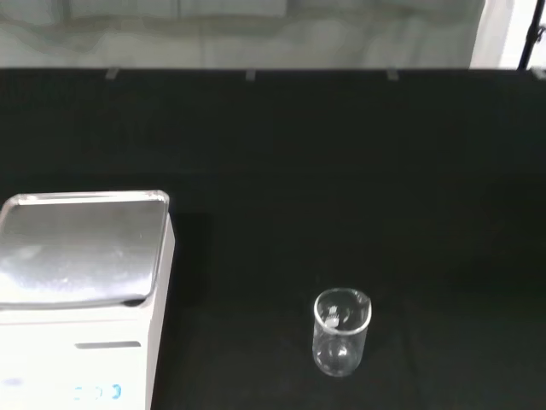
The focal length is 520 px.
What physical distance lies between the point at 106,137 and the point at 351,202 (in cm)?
39.8

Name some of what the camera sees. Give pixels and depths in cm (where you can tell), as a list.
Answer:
- beaker [342, 331]
- scale [81, 282]: 50.9 cm

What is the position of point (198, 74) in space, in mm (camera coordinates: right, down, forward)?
(-144, -245, 977)

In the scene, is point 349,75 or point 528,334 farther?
point 349,75

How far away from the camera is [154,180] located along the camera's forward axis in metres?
0.742

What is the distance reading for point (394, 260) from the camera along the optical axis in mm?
634

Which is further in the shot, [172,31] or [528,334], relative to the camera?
[172,31]

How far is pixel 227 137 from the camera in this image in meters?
0.825

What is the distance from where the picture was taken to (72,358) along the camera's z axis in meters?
0.481

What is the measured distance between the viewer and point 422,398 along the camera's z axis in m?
0.502

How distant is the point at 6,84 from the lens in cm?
94.4

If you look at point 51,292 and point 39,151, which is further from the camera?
point 39,151

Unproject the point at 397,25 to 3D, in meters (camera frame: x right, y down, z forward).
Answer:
(0.273, -0.404, 1.172)

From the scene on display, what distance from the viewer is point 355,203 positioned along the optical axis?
2.330 feet

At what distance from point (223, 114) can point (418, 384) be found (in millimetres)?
538

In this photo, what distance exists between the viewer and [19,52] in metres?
1.147

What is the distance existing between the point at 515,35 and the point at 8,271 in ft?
3.789

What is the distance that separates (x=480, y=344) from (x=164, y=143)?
1.724 feet
